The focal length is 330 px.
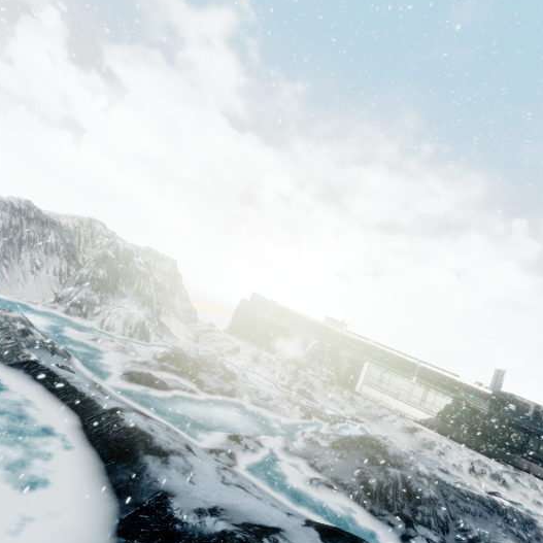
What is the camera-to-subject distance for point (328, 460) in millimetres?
12881

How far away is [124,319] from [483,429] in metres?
26.9

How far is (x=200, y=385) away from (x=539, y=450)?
81.0ft

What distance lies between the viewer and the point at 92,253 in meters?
26.8

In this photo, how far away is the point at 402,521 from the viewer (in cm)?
1019

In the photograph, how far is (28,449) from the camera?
25.6ft

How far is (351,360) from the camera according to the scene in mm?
29057

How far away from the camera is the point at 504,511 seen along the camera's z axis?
1146 cm

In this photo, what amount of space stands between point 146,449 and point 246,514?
9.82ft

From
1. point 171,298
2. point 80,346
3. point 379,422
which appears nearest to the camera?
point 80,346

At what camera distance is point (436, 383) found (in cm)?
3210

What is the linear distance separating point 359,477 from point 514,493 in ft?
48.5

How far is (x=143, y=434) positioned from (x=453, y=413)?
24.9 metres

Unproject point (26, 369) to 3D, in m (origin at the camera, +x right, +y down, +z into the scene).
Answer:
(-7.70, 3.12, 10.89)

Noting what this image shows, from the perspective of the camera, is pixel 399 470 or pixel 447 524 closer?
pixel 447 524

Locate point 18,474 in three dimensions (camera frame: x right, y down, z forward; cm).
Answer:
(-511, 413, 701)

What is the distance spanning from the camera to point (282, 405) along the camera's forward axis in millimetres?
18254

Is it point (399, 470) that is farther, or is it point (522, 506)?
point (522, 506)

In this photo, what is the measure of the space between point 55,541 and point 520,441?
29.1 m

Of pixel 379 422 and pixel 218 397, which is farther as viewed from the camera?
pixel 379 422

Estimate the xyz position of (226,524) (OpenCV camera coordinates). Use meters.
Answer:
(-0.88, 5.06, 6.66)

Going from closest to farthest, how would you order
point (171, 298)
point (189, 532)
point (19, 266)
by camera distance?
point (189, 532), point (19, 266), point (171, 298)

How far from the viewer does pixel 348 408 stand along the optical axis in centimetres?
2421
